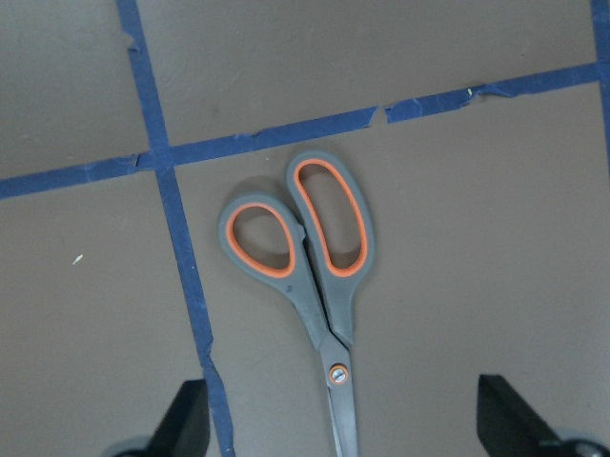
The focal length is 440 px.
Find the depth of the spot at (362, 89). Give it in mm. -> ~229 mm
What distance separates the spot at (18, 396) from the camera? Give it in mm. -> ~241 mm
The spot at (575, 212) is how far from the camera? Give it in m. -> ~0.242 m
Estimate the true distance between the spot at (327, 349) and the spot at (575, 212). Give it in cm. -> ~15.6 cm
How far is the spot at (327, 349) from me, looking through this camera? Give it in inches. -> ~9.4 in
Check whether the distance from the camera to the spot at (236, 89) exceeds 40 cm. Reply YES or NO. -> NO
